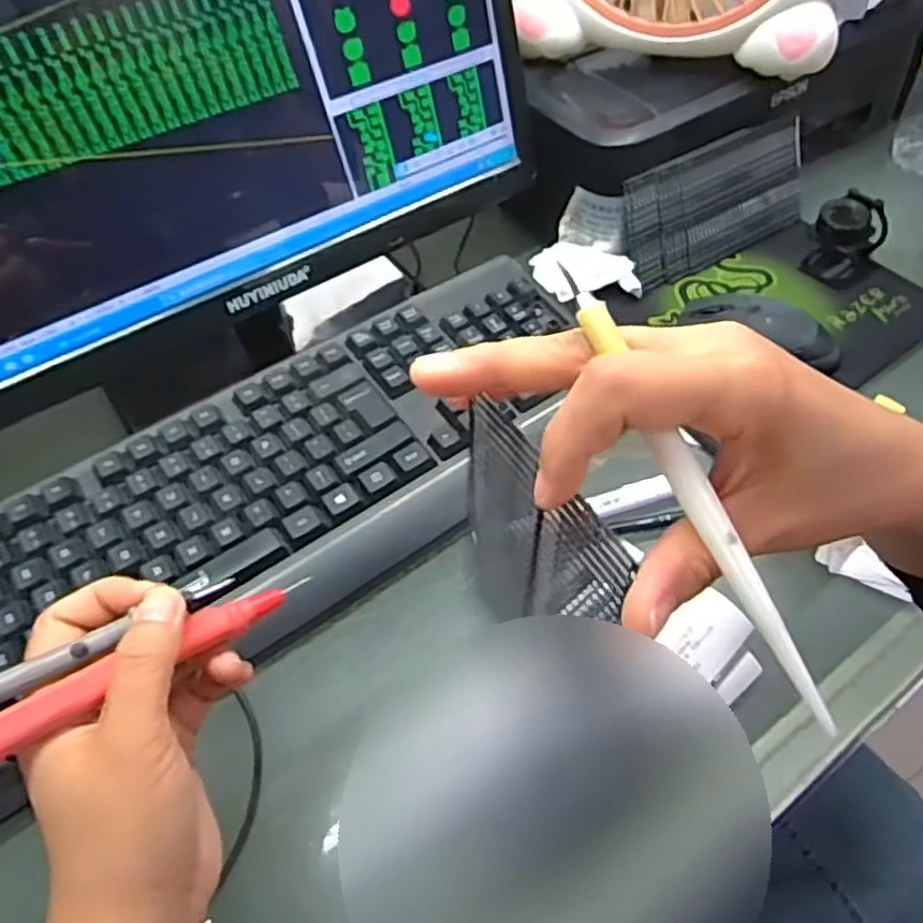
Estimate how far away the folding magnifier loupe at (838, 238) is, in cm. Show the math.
Edges: (863, 193), (828, 286)
Physical size across the view ≈ 8.1 cm
Apparent size = √((863 − 828)² + (286 − 193)²) = 99 px
Focal length ≈ 750 px
Distance from the camera = focal length × physical size / apparent size = 750 × 8.1 / 99 = 61.4 cm
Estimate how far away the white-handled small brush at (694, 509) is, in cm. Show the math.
Edges: (581, 291), (831, 735)
Physical size across the view ≈ 14.4 cm
Apparent size = √((831 − 581)² + (735 − 291)²) = 510 px
Distance from the camera = focal length × physical size / apparent size = 750 × 14.4 / 510 = 21.2 cm
